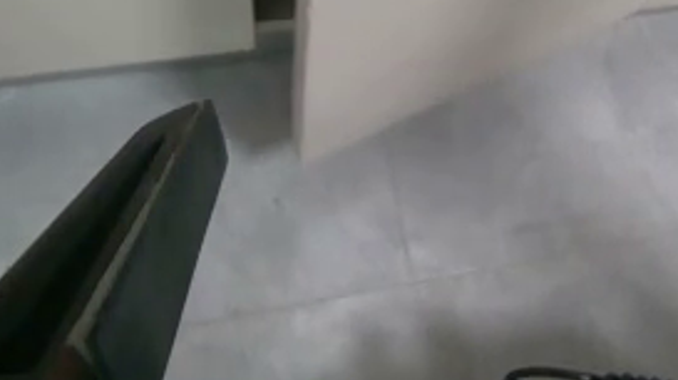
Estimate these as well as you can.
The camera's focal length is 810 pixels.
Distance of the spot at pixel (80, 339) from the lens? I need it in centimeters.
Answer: 9.6 cm
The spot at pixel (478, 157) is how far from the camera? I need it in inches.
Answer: 32.2 in
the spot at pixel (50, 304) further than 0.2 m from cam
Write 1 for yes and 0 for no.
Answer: 0
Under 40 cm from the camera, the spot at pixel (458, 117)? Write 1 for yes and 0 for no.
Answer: 0
